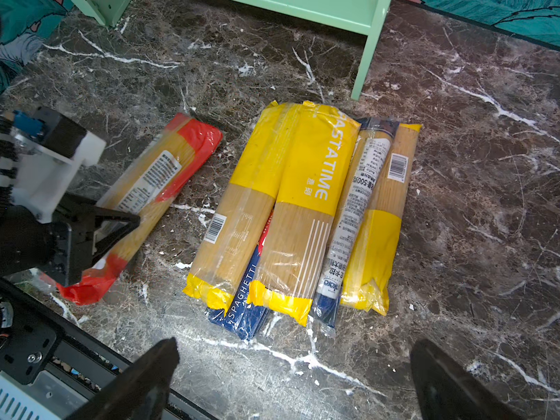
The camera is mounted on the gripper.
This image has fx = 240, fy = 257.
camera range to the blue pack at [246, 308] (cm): 29.9
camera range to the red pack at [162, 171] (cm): 34.0
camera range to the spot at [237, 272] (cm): 30.0
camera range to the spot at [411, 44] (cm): 41.3
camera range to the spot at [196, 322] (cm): 33.5
